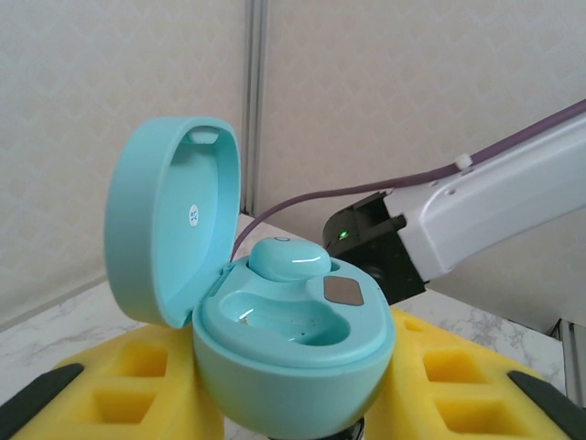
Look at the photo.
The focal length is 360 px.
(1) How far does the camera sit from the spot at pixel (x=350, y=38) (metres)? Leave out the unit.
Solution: 0.70
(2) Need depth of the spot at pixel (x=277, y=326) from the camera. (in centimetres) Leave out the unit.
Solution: 7
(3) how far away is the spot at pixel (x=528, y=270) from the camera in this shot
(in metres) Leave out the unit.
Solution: 0.66
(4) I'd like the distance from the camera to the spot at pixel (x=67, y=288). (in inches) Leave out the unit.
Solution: 24
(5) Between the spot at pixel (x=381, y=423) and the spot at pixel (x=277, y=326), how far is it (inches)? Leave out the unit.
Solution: 1
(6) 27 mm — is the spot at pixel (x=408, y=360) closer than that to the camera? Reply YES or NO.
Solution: NO
